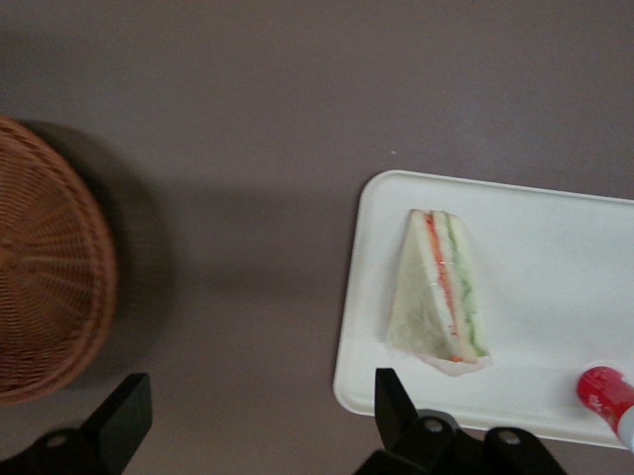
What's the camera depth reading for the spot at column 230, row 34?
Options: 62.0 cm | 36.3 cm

36.3 cm

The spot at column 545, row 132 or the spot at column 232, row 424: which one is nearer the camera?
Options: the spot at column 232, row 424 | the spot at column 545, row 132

the spot at column 545, row 132

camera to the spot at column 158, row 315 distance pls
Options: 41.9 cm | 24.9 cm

41.9 cm

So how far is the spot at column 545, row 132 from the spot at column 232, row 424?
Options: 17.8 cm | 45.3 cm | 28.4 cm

45.3 cm

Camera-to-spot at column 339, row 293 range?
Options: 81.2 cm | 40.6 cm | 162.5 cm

40.6 cm

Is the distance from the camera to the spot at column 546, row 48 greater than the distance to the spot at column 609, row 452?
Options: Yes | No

No

